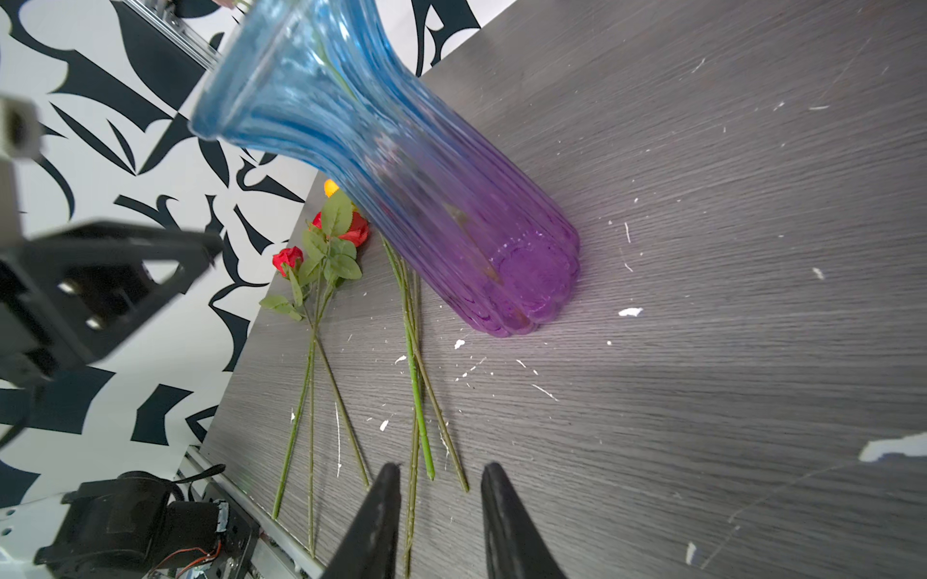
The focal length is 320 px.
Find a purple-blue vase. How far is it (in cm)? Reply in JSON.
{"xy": [310, 93], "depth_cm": 12.4}
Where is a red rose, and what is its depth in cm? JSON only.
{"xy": [291, 256], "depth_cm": 59.8}
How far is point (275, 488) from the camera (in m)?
0.393
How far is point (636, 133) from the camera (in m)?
0.257
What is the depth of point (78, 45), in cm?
60.2
